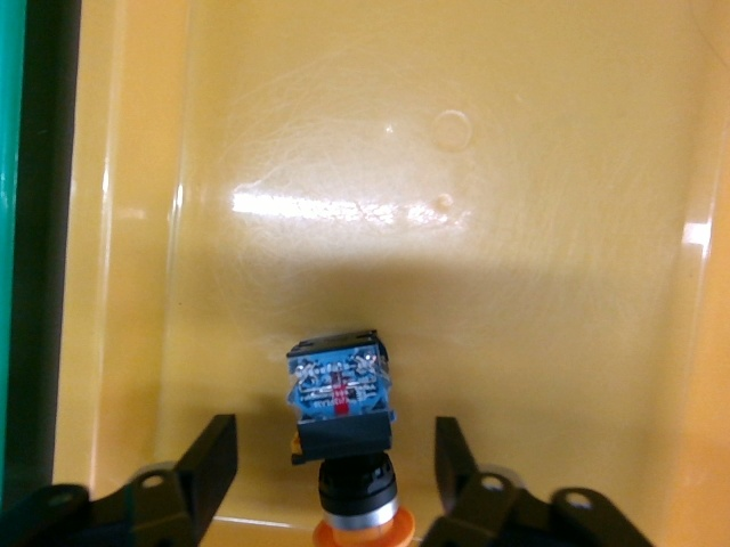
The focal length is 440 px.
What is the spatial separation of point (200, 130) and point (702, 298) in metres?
0.21

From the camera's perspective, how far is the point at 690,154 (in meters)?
0.18

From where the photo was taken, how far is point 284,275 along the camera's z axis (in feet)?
0.59

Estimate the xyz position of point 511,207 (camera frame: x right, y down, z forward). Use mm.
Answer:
(58, -27, 177)

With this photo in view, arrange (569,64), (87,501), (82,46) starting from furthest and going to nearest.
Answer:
1. (569,64)
2. (82,46)
3. (87,501)

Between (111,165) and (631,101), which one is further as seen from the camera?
(631,101)

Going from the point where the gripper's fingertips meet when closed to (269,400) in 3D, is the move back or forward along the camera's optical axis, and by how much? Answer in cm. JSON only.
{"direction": "forward", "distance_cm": 1.9}

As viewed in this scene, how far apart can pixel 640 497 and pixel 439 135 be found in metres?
0.17

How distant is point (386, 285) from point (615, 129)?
111 mm

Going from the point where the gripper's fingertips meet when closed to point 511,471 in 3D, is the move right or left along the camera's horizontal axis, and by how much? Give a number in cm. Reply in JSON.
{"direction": "right", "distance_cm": 6.8}

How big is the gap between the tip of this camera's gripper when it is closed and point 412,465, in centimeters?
4.2

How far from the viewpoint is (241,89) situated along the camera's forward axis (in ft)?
0.57

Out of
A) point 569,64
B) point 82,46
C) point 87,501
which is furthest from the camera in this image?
point 569,64

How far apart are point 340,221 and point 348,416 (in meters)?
0.07

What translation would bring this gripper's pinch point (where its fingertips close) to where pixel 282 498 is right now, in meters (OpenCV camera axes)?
(-0.026, 0.035, 0.022)

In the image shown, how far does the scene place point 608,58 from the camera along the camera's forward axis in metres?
0.17

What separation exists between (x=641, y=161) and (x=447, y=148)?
78 millimetres

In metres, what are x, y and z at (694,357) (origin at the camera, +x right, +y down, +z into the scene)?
(0.134, 0.034, 0.179)

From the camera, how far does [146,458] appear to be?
0.592 ft

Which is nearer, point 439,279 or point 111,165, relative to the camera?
point 111,165

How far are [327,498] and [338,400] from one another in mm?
38

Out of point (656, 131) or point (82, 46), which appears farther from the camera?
point (656, 131)

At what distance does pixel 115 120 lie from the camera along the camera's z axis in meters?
0.15

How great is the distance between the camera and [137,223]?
0.16 meters

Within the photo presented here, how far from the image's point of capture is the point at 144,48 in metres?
0.16

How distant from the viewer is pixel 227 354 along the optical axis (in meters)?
0.18

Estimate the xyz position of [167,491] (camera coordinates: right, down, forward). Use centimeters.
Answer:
(-4.9, 5.3, 10.7)
